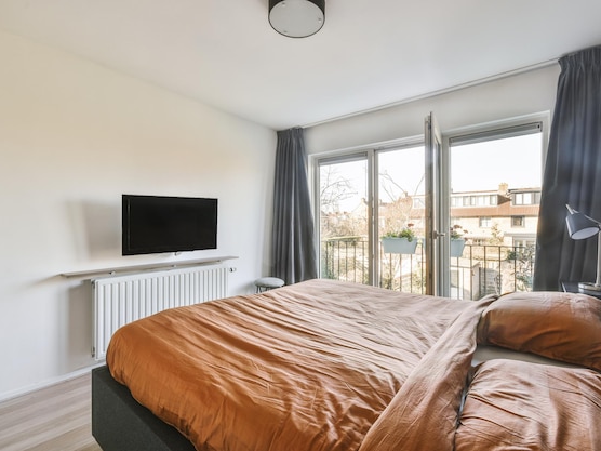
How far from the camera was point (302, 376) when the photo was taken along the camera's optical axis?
1015 millimetres

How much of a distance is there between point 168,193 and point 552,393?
3.05 meters

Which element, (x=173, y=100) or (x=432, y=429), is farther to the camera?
(x=173, y=100)

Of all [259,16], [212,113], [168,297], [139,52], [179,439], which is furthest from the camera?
[212,113]

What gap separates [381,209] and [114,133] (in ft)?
9.42

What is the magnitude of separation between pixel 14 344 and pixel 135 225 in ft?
3.77

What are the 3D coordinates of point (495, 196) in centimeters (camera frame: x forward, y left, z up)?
(279, -188, 28)

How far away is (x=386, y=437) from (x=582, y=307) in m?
1.21

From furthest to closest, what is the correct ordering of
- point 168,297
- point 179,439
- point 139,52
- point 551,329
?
point 168,297, point 139,52, point 551,329, point 179,439

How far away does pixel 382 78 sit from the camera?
2.63 m

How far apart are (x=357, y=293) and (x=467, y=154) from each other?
198 cm

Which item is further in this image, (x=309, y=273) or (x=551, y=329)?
(x=309, y=273)

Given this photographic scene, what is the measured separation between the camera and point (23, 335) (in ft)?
6.93

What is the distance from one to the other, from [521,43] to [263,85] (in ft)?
6.84

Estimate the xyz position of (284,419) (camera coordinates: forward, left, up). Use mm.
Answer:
(793, 43, -531)

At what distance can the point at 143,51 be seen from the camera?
2.24m

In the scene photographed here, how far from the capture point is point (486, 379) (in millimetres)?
920

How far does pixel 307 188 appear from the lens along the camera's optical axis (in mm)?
3815

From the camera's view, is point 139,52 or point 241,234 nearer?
point 139,52

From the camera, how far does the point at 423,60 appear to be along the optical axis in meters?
2.34

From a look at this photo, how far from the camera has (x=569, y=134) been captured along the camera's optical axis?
224 cm

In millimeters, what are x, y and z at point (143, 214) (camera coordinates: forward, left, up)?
(2568, 1402, 96)

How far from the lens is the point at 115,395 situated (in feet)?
4.22
